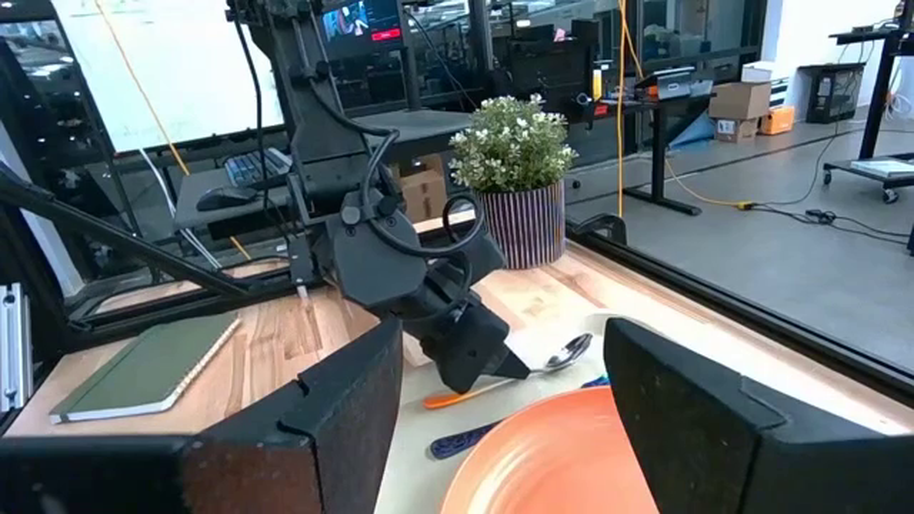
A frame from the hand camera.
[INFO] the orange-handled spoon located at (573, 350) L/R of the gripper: right
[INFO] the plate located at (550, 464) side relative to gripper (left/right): right
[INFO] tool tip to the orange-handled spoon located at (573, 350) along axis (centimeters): 32.9
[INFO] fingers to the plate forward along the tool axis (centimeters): 18.3
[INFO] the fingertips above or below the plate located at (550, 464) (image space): above
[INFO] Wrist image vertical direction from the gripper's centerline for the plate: down
